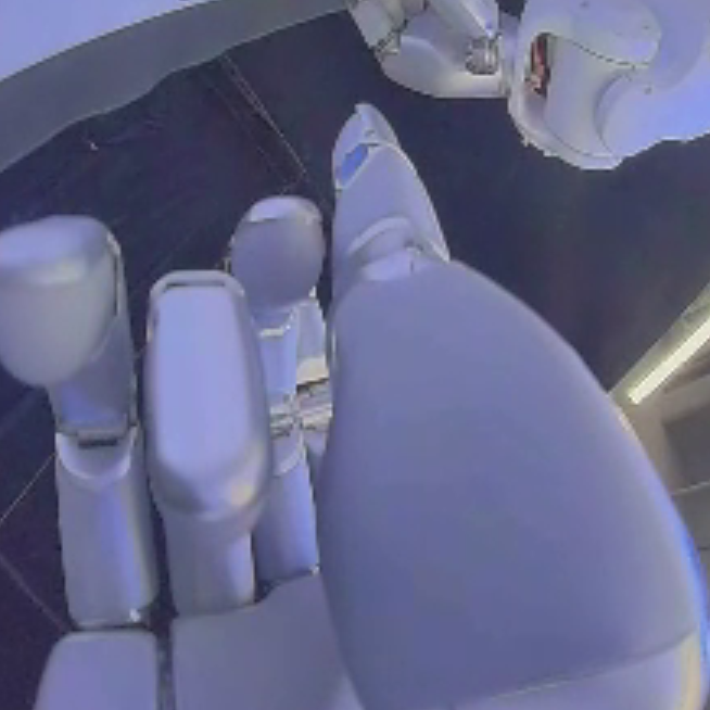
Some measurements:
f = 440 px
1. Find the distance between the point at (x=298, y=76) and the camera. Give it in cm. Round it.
100 cm
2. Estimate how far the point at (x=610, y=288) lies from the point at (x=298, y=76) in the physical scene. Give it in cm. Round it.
98 cm
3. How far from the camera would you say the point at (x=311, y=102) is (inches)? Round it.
41 in
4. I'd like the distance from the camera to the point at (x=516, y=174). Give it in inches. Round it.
41 in
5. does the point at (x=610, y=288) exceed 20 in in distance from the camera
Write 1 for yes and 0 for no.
1
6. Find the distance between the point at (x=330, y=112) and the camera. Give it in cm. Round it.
105 cm
